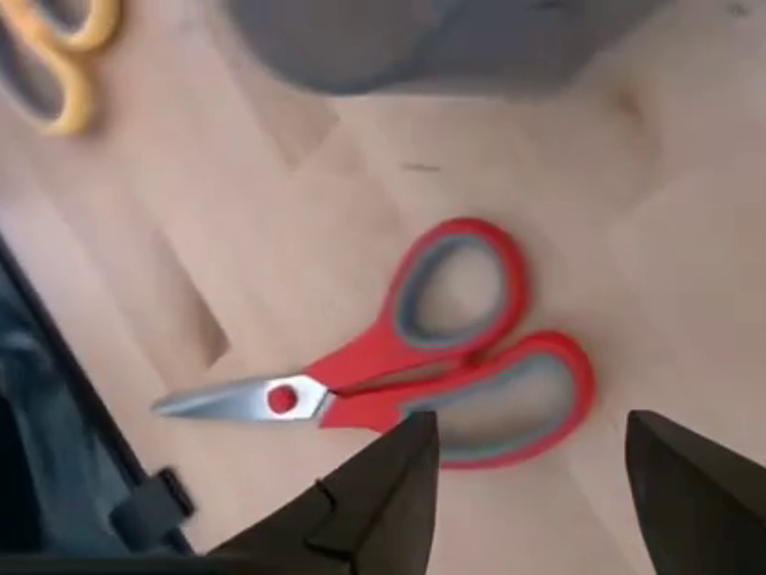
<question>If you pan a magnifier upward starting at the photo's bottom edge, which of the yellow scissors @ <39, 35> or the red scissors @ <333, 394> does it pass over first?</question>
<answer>the red scissors</answer>
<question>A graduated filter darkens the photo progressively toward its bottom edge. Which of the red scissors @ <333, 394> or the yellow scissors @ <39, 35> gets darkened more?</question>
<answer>the red scissors</answer>
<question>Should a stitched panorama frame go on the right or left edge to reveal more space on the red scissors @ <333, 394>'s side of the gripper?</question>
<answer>left</answer>
